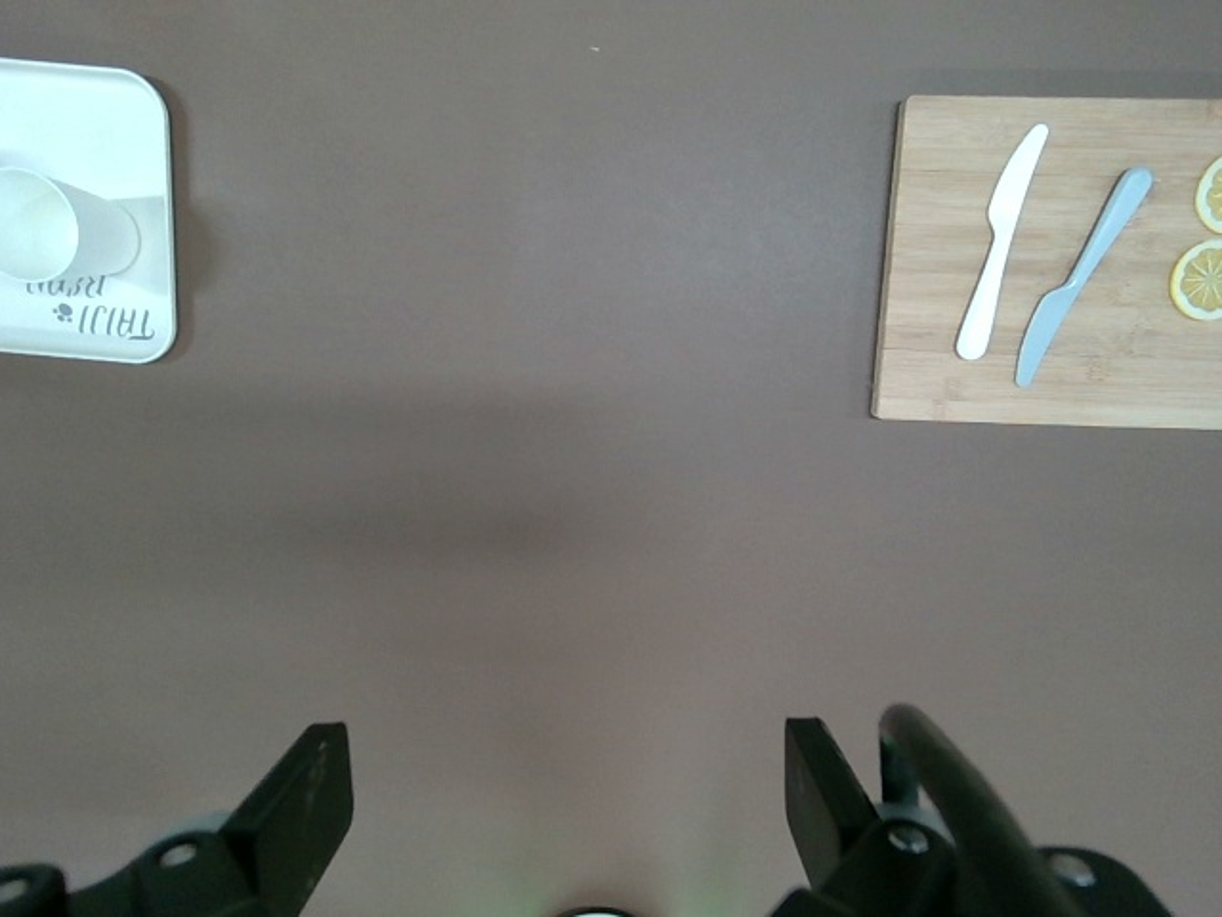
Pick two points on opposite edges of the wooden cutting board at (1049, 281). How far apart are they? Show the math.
True size: about 24.0 cm
Endpoints: (1047, 423), (1052, 98)
Size in pixels = sqrt((1052 - 1047)^2 + (423 - 98)^2) = 325 px
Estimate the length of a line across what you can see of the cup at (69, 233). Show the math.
True size: about 6.1 cm
Endpoints: (69, 186), (69, 276)
Size in pixels = 276 - 186 = 90 px
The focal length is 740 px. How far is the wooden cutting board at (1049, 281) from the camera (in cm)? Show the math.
Distance = focal length * true size / size in pixels = 740 * 24.0 / 325 = 54.6 cm
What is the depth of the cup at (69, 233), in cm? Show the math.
Distance = focal length * true size / size in pixels = 740 * 6.1 / 90 = 50.2 cm
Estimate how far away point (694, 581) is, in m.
0.626
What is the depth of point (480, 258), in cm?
57.9
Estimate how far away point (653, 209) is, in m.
0.568
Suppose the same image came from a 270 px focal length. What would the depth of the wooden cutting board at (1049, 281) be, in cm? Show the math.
Distance = focal length * true size / size in pixels = 270 * 24.0 / 325 = 19.9 cm
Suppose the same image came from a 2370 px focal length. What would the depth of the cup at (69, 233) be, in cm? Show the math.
Distance = focal length * true size / size in pixels = 2370 * 6.1 / 90 = 160.6 cm
